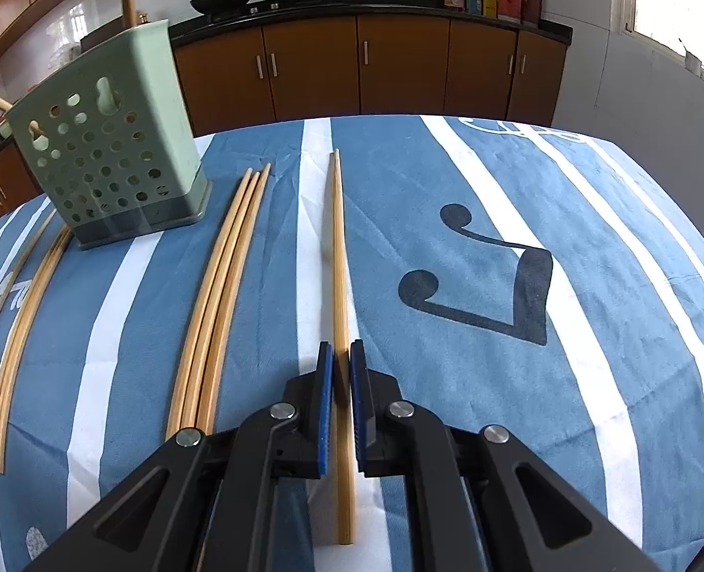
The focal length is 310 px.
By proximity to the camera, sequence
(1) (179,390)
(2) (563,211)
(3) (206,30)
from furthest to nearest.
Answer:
(3) (206,30) → (2) (563,211) → (1) (179,390)

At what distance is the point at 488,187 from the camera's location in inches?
8.58

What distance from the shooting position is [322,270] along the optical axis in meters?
0.166

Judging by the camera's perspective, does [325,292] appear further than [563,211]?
No

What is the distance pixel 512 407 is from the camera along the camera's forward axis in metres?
0.114

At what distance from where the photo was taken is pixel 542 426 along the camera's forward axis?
0.350 ft

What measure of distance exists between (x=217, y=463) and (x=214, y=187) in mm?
218

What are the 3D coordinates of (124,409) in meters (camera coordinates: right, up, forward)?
(-0.112, -0.063, 0.112)

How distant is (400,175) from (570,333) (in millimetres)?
166

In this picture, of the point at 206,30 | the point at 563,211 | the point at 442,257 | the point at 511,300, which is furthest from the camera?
the point at 206,30

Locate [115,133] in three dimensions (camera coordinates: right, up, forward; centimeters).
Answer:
(-14.5, 9.2, 12.8)

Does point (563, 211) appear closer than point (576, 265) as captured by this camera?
No

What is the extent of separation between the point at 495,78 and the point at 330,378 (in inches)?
64.15

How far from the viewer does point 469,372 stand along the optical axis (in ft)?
0.416

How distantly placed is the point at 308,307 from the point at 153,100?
0.150 m

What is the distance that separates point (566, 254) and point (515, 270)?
51 millimetres

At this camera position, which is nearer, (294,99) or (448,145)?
(448,145)

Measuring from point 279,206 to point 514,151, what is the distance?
0.245 metres

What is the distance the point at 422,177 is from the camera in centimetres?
22.4

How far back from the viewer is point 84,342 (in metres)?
0.133

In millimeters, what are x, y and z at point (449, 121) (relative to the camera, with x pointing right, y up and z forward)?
(114, 190, 305)

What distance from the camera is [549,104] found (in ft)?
4.056

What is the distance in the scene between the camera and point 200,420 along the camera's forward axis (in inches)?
4.34
